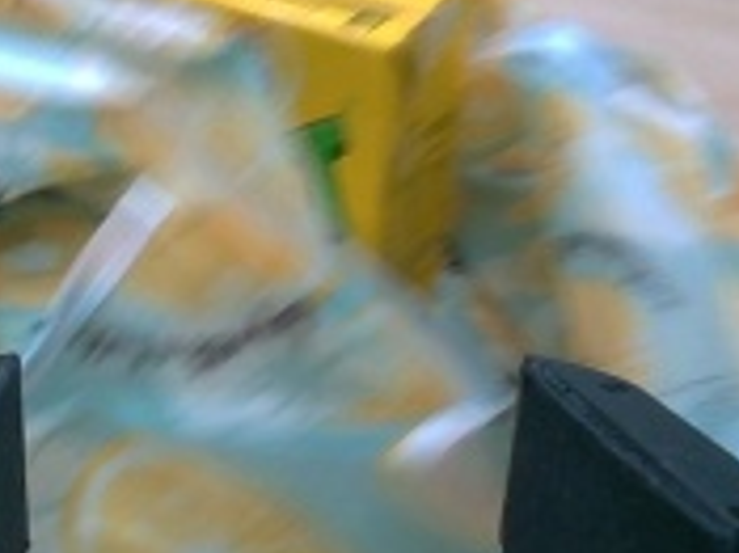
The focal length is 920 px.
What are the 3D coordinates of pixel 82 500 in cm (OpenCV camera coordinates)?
(-4.8, 3.7, 14.5)

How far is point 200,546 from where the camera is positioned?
0.481 feet

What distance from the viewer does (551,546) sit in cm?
9.7

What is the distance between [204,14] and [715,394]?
13.2 cm

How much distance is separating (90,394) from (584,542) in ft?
0.275

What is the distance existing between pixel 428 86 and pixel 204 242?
9.3 cm

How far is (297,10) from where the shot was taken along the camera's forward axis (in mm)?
201

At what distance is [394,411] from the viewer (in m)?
0.143

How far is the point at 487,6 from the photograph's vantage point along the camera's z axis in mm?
229

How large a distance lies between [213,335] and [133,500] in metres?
0.031

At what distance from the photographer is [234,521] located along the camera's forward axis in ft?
0.481

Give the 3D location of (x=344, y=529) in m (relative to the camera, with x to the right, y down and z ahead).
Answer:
(-0.004, 0.041, 0.149)

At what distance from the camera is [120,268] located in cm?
14.1

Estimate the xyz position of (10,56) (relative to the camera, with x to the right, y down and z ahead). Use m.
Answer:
(-0.064, -0.039, 0.159)

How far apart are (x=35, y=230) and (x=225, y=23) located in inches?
2.82

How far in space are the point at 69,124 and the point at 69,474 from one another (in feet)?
0.194

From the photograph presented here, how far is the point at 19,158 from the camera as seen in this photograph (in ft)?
0.501

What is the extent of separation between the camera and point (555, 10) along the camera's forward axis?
0.437 meters
